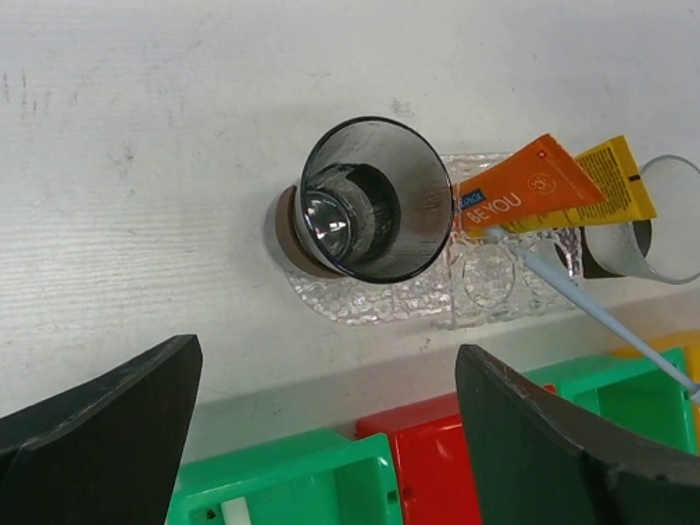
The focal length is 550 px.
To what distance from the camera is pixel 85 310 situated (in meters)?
0.315

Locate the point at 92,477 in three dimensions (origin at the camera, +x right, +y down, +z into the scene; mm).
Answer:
(-42, 35, 87)

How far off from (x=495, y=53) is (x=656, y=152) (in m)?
0.190

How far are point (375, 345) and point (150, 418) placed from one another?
280 mm

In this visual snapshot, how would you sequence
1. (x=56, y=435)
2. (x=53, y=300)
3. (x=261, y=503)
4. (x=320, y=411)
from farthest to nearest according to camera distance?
(x=320, y=411) > (x=261, y=503) > (x=53, y=300) > (x=56, y=435)

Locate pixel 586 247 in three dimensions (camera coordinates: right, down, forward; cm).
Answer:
(16.3, -1.0, 37.6)

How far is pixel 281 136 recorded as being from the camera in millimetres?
371

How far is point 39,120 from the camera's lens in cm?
31.5

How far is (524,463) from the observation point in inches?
3.61

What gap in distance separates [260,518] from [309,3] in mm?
349

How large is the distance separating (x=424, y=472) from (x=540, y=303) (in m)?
0.160

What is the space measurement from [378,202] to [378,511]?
0.179m

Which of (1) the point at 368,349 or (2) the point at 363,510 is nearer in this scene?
(2) the point at 363,510

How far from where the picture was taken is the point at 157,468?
4.57 inches

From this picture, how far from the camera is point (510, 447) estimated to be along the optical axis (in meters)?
0.099

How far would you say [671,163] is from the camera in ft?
1.161

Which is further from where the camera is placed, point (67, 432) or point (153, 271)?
point (153, 271)

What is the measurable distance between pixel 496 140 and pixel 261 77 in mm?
191

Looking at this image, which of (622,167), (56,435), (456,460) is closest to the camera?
(56,435)

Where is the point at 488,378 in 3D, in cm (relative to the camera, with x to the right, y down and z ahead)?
(3.0, 2.5, 11.6)

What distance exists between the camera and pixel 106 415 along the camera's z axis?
9.2cm

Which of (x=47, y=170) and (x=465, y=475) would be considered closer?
(x=47, y=170)

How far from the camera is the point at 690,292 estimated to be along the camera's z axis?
0.514 meters
